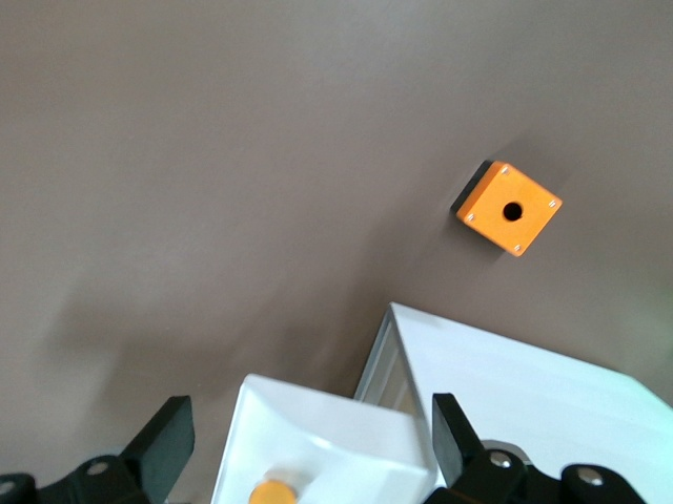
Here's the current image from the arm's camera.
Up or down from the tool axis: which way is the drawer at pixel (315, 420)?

down

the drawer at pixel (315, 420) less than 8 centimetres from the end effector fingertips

nope

